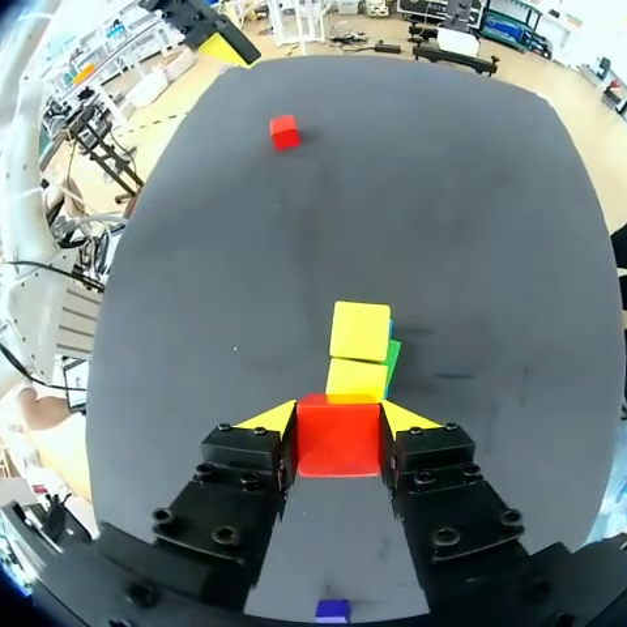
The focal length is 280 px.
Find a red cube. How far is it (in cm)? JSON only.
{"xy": [282, 127], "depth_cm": 26.6}
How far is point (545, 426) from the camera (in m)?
0.202
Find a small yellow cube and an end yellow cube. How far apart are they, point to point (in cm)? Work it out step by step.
Small yellow cube: pixel (349, 378), depth ≈ 14.0 cm
End yellow cube: pixel (361, 323), depth ≈ 14.7 cm
Offset across the image ≈ 2.9 cm
Depth offset = 14.7 - 14.0 = 0.7 cm
Straight-line distance = sqrt(offset across the image^2 + depth offset^2) = sqrt(2.9^2 + 0.7^2) = 3.0 cm
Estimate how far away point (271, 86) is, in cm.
33.7
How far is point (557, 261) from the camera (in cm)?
24.4
